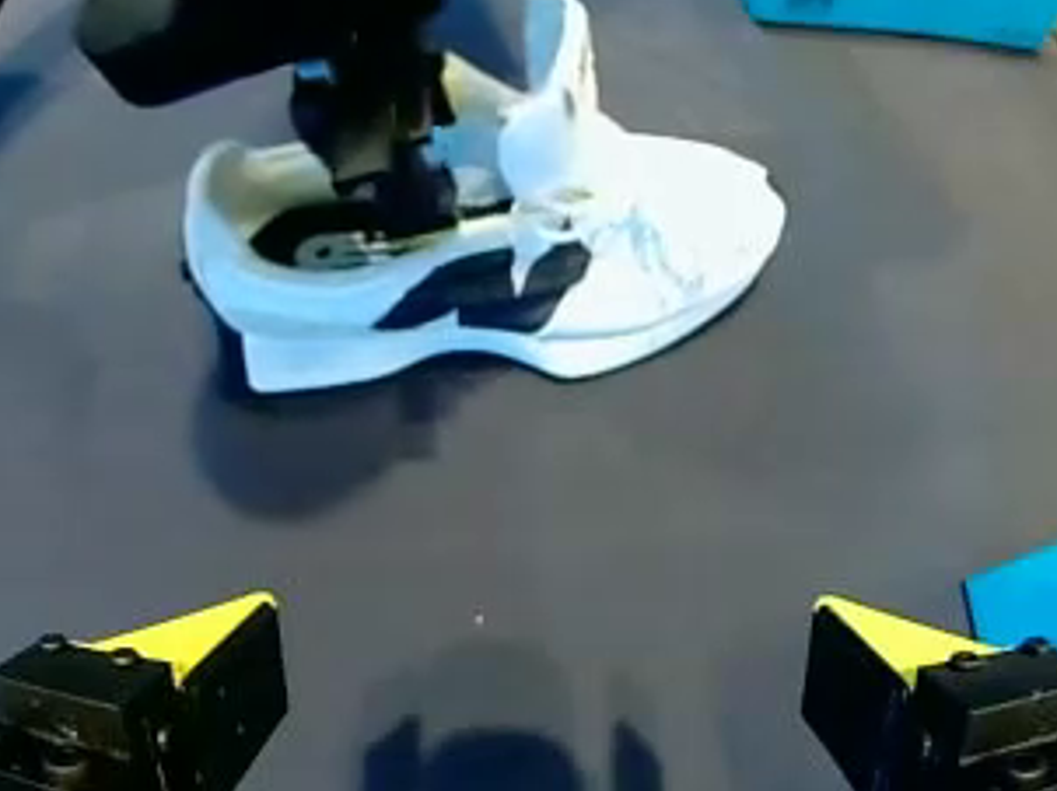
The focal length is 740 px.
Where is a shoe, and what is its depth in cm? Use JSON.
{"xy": [617, 243], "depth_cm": 32.8}
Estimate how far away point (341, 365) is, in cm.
34.6
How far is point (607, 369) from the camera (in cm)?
36.5
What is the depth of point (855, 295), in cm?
39.9
